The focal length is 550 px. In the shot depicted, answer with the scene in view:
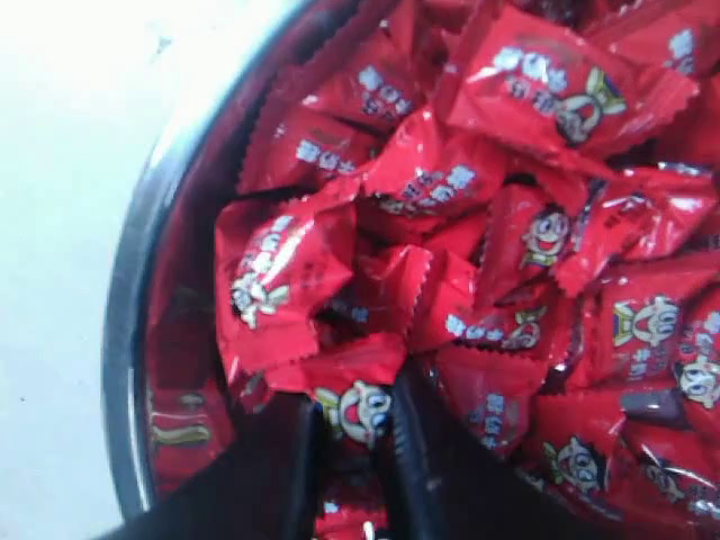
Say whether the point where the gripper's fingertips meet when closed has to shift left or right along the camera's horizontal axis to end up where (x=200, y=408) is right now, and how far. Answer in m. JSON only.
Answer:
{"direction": "left", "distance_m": 0.038}

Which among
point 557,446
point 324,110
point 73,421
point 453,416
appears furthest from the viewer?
point 73,421

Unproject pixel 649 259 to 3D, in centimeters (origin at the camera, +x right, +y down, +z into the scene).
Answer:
(5.9, 0.3, 11.4)

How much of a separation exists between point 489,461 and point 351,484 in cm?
3.1

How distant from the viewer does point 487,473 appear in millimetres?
74

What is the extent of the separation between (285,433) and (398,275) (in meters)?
0.053

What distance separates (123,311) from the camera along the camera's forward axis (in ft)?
0.379

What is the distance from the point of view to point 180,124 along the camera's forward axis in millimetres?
108

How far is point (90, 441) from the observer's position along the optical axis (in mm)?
169

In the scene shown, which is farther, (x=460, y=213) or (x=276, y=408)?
(x=460, y=213)

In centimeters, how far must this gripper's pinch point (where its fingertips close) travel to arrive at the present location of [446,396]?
2.5

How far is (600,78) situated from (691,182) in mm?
27

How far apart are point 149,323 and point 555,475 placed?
10.2cm

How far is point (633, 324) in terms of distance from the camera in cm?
12.3

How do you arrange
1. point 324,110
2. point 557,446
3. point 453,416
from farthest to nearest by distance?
point 557,446 → point 324,110 → point 453,416

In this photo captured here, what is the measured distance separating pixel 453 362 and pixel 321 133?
62 millimetres

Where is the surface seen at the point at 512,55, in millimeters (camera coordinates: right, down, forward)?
(27, -33, 97)

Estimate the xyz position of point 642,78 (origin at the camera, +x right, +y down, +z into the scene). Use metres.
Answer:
(0.052, -0.031, 0.103)

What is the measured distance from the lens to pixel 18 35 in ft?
0.482

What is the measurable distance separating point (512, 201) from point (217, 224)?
0.062 meters

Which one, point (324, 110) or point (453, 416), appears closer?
point (453, 416)

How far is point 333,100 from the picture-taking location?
0.363ft

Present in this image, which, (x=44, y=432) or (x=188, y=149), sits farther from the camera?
(x=44, y=432)

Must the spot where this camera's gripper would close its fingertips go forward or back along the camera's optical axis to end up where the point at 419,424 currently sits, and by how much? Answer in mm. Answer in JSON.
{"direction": "back", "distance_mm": 33}

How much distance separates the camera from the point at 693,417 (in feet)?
0.432

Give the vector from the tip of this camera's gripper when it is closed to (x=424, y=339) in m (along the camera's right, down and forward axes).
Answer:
(0.016, -0.010, 0.011)

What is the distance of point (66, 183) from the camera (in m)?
0.153
